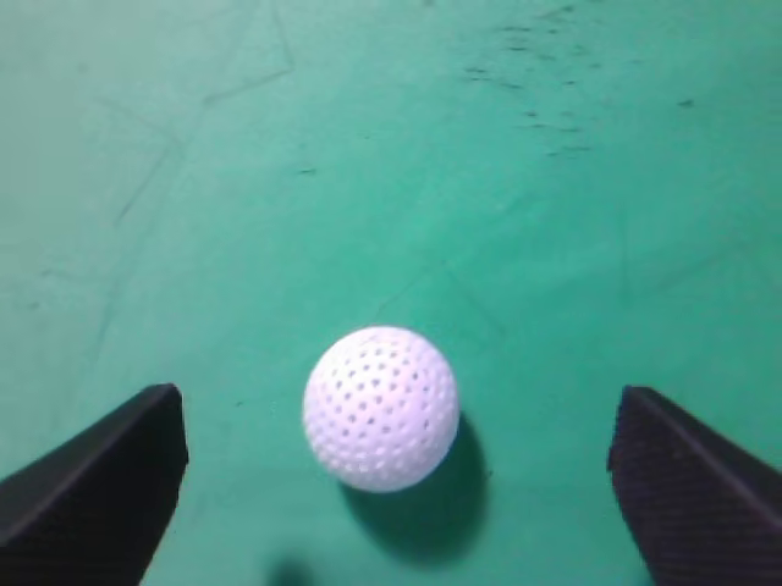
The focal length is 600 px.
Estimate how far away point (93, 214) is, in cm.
19.1
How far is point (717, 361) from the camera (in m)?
0.178
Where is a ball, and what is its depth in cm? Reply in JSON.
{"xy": [381, 399], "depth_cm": 13.9}
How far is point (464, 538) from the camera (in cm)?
16.8
